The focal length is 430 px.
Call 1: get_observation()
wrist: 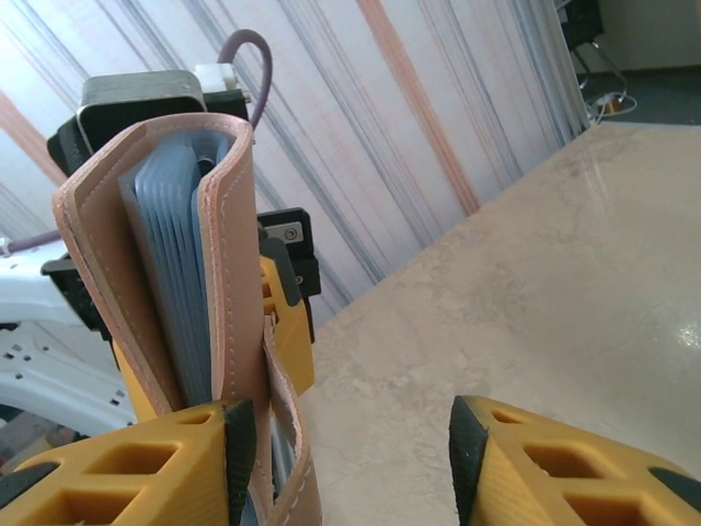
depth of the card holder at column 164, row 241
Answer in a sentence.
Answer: Relative to the camera, the card holder at column 164, row 241 sits at a depth of 0.076 metres.
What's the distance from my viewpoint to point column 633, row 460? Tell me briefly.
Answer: Point column 633, row 460 sits 0.064 metres from the camera.
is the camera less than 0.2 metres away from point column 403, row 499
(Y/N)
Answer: N
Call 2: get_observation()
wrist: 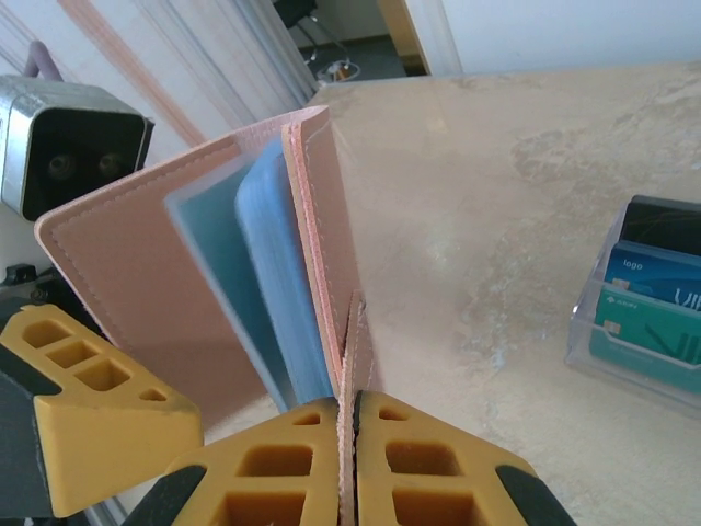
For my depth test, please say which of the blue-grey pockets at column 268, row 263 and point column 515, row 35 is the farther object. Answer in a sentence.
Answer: Ranking the blue-grey pockets at column 268, row 263 and point column 515, row 35 by depth, the farther comes out as point column 515, row 35.
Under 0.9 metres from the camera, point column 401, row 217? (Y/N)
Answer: Y
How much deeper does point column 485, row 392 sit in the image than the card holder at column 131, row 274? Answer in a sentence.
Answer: Along the viewing axis, point column 485, row 392 lies beyond the card holder at column 131, row 274 by 0.234 metres.
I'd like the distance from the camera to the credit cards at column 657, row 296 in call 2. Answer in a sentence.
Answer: The credit cards at column 657, row 296 in call 2 is at a depth of 0.300 metres.
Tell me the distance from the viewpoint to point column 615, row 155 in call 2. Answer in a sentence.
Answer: As far as I can tell, point column 615, row 155 in call 2 is 0.439 metres from the camera.
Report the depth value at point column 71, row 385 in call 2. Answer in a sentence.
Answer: The camera is separated from point column 71, row 385 in call 2 by 0.109 metres.
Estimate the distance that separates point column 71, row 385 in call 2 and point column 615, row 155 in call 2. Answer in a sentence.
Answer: In the real scene, point column 71, row 385 in call 2 and point column 615, row 155 in call 2 are separated by 0.497 metres, point to point.
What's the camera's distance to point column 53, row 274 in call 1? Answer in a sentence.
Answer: Relative to the camera, point column 53, row 274 in call 1 sits at a depth of 0.286 metres.
